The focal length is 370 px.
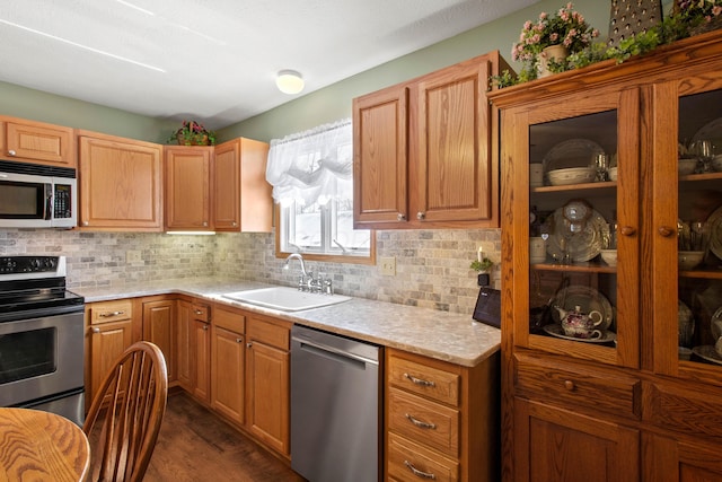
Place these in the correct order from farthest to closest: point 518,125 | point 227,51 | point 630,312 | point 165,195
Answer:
point 165,195, point 227,51, point 518,125, point 630,312

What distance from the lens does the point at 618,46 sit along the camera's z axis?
1210mm

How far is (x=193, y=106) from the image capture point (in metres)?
3.15

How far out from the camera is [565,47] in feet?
4.50

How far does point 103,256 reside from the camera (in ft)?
10.2

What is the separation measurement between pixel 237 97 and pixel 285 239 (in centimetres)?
121

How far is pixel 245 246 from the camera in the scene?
3480 millimetres

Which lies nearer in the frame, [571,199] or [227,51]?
[571,199]

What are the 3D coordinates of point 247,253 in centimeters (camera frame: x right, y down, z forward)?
(-107, 12, 346)

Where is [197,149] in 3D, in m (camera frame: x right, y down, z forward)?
(-1.42, -0.80, 3.21)

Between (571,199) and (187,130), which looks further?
(187,130)

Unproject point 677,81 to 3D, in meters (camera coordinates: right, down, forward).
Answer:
(0.98, -0.49, 1.13)

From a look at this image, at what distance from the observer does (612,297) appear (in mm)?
1287

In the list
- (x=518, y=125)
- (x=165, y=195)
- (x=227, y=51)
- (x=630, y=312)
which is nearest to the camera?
(x=630, y=312)

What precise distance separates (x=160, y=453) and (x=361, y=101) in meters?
2.43

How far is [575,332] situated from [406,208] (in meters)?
0.93

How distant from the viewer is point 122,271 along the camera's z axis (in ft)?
10.6

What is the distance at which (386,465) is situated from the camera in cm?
158

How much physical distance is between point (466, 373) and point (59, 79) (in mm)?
3266

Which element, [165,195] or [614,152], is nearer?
[614,152]

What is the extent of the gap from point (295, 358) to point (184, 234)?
2.27 metres

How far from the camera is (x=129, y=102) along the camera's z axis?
3035 mm

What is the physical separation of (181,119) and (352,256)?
227 cm
